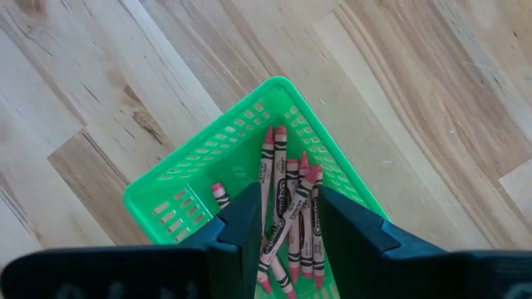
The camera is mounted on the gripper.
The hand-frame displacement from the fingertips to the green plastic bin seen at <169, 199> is 3.1 in to the left, 1.4 in down and 2.3 in forward.
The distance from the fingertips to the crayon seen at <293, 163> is 3.2 in.
